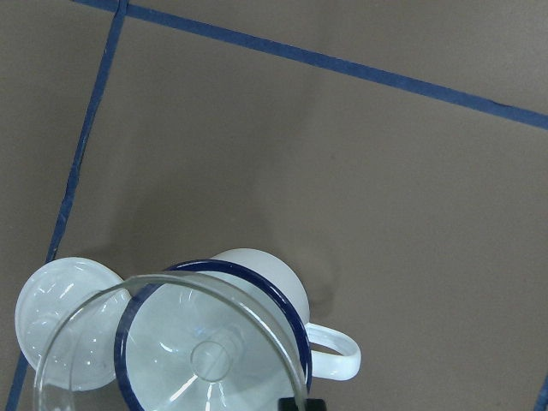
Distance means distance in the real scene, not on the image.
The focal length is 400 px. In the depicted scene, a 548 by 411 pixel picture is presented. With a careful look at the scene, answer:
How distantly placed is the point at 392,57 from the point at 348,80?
0.118 feet

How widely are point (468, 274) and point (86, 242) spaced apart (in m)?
0.307

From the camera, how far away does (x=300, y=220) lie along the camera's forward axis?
1.016 ft

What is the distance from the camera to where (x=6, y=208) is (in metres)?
0.348

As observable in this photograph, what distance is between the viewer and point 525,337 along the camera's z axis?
0.288m

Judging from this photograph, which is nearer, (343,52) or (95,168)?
(343,52)

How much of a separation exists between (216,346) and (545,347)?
0.797ft

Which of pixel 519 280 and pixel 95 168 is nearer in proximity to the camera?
pixel 519 280

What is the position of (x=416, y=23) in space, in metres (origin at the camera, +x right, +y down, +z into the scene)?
(0.105, -0.135, 0.292)

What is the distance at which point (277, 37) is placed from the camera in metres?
0.308

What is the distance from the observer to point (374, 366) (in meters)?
0.305

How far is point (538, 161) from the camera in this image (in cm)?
28.3

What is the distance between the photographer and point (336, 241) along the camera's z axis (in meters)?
0.306

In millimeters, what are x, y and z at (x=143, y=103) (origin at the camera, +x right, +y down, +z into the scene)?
(-107, -85, 326)

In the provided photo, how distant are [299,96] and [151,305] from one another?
18.7 centimetres

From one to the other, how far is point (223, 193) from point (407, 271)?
153 mm

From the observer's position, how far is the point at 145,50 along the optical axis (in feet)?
1.063

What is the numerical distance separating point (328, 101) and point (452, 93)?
0.295 feet

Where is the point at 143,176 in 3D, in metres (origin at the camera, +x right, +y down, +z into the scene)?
(-0.108, -0.025, 0.328)

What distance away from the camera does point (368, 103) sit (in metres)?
0.299

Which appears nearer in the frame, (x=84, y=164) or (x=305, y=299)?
(x=305, y=299)
